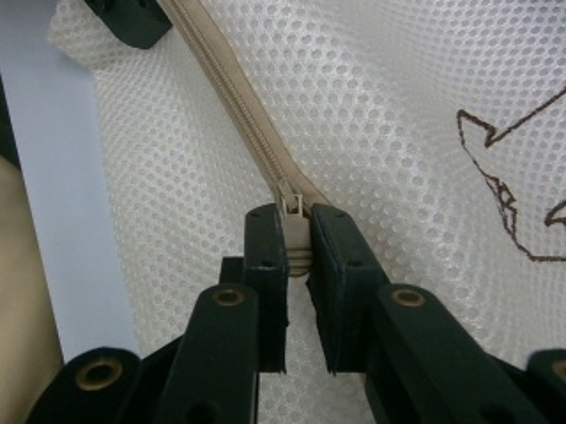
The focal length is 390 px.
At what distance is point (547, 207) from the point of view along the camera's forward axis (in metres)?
0.141

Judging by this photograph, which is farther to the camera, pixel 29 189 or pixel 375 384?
pixel 29 189

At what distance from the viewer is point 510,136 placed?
0.489 feet

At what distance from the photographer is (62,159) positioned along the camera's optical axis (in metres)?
0.164

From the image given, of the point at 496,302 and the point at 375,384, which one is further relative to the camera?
the point at 496,302

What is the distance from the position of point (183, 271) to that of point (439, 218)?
0.081 metres

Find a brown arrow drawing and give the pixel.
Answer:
(535, 172)

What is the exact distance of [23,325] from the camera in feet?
0.599

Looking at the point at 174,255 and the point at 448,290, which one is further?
the point at 174,255

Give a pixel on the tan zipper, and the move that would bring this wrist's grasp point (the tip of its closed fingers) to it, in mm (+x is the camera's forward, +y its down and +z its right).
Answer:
[241, 106], offset (-13, -34, -13)

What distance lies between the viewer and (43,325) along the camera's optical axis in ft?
0.617

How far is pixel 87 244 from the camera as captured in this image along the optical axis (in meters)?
0.156

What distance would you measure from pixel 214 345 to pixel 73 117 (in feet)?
0.504

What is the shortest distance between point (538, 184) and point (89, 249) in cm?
17.5

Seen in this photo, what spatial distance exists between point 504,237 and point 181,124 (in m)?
0.127

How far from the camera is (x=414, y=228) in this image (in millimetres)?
94

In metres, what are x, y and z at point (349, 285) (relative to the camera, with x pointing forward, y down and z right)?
(0.073, 0.014, 0.012)

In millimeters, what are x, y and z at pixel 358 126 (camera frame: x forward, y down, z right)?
(114, -25, 22)

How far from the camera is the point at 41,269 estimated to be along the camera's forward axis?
193 millimetres
